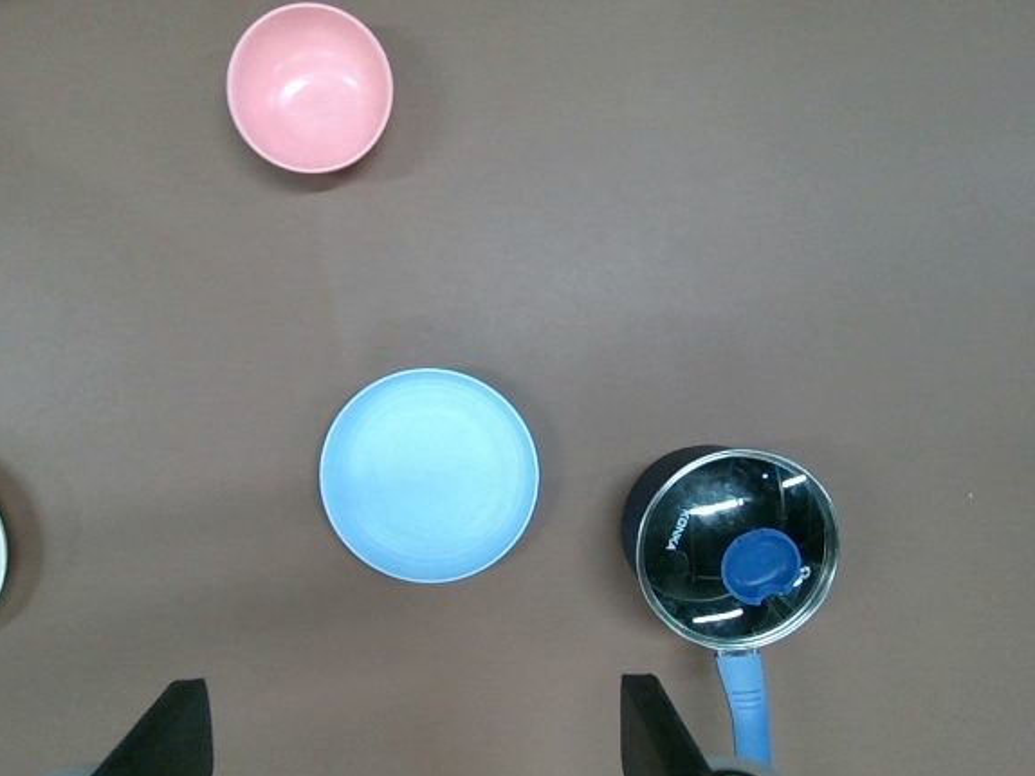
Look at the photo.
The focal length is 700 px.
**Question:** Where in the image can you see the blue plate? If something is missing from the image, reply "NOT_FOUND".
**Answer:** [430, 475]

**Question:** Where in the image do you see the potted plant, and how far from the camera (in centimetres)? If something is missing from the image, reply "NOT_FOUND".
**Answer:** NOT_FOUND

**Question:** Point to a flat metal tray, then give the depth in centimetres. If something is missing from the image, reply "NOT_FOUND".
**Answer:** NOT_FOUND

